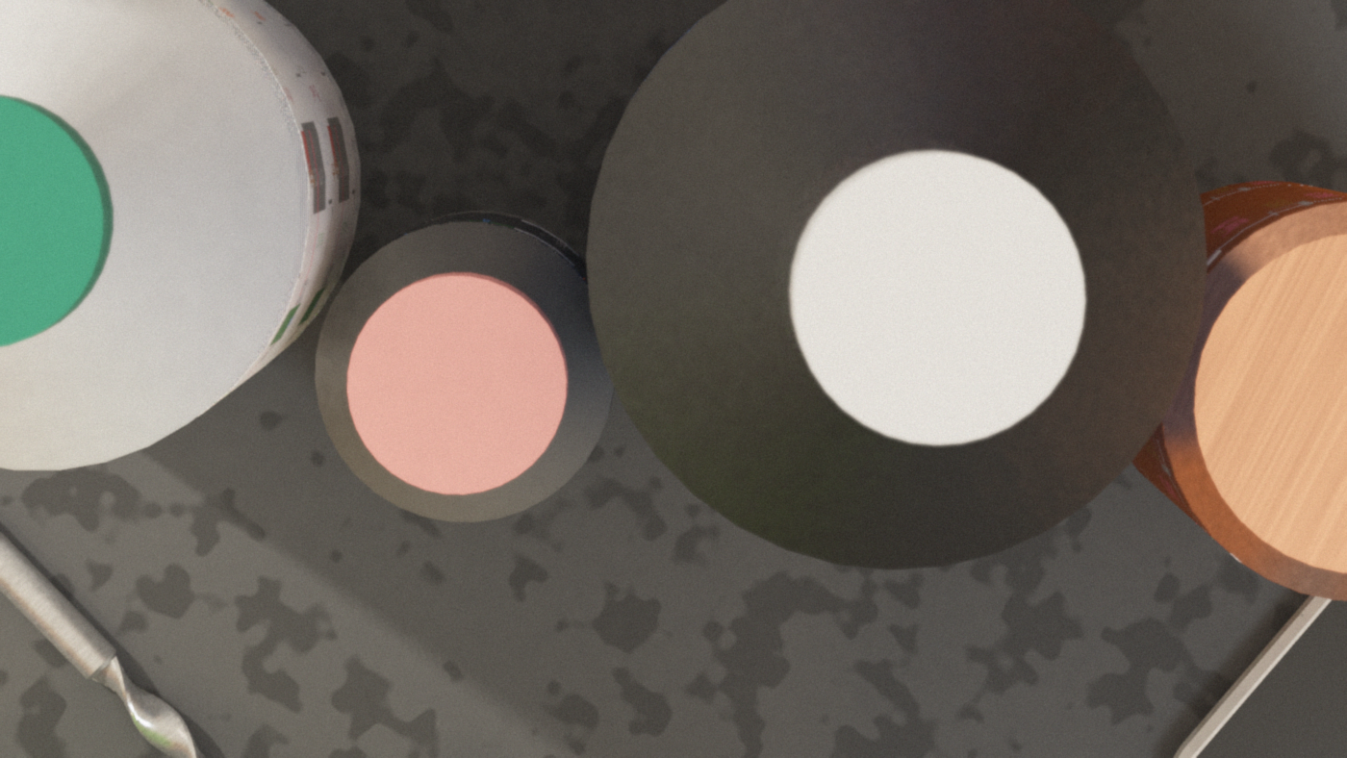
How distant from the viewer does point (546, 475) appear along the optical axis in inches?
32.78

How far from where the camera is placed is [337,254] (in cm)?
86.7

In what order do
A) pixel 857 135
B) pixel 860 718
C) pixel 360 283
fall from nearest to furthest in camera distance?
pixel 857 135 → pixel 360 283 → pixel 860 718

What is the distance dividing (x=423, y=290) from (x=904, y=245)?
0.208 meters

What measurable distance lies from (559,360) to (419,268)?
0.030m

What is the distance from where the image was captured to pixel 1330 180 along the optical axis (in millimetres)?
907

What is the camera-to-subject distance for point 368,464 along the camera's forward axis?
832mm

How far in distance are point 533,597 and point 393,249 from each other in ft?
0.307

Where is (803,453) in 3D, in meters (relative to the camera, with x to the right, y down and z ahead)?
(0.015, 0.009, 0.692)

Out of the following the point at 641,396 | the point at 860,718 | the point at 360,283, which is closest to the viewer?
the point at 641,396

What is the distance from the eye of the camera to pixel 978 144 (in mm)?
672

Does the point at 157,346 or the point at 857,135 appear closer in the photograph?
the point at 857,135

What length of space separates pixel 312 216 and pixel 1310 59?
0.630 feet

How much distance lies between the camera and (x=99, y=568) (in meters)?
0.911

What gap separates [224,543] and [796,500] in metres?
0.220

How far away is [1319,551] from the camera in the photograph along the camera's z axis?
2.546ft

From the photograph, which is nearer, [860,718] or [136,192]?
[136,192]

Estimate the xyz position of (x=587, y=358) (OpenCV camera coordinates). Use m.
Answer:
(-0.012, -0.003, 0.830)

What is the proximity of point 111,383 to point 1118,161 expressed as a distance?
132 millimetres

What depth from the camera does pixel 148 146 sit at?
72.7 centimetres

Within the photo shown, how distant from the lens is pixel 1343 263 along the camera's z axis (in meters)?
0.774

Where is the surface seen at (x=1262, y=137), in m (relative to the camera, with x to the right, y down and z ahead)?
(0.091, -0.037, 0.907)
